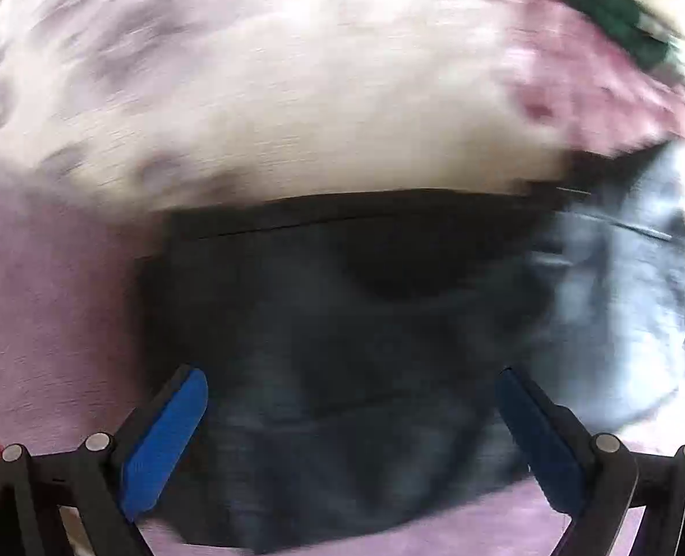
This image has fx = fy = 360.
> Could you estimate how far the point at (182, 18) is from the camera? Round it. Don't use digits.
twenty centimetres
> Can you tell how far the point at (128, 442) is from the camera? Round it. Don't use digits.
seven centimetres
> What is the depth value of the fleece blanket at pixel (243, 92)? Round it. Don't use digits.
twenty-one centimetres
> distance camera the point at (342, 113)
Round it. Don't use digits.
twenty-two centimetres
> I'd like the distance from the camera to the point at (411, 14). Round it. Don't use digits.
twenty-two centimetres
